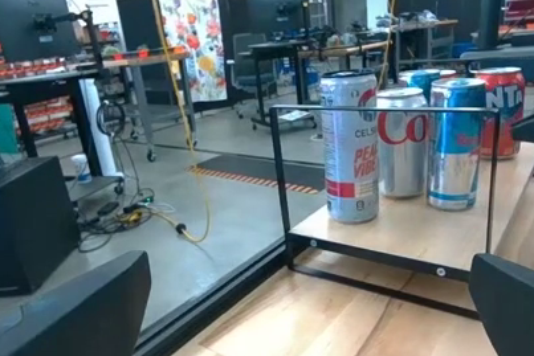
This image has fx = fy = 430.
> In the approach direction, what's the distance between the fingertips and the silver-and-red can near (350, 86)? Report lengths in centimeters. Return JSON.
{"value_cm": 34.5}
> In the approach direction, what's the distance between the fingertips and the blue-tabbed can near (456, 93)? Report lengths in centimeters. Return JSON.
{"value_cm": 35.7}
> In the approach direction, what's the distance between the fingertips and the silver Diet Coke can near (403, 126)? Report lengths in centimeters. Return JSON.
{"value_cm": 38.7}
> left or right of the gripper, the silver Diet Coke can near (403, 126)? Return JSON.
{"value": "right"}
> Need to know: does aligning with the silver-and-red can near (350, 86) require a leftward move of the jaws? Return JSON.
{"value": false}
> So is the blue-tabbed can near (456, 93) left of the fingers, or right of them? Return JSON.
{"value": "right"}
